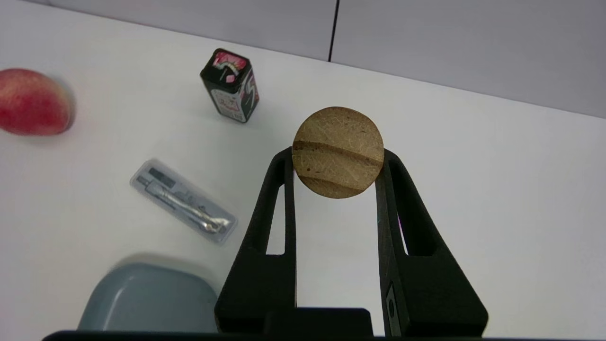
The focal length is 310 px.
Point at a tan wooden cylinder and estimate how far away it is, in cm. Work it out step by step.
Location: (338, 151)
Opposite edges: (292, 152), (384, 152)
Apparent size = 384 − 292 = 92 px
True size ≈ 2.6 cm
Depth = focal length × true size ÷ apparent size = 310 × 2.6 ÷ 92 = 8.8 cm
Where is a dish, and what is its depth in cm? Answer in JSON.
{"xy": [142, 302], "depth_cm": 31.4}
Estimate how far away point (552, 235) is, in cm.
35.3
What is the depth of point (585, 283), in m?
0.336
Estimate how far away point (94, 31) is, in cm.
43.1
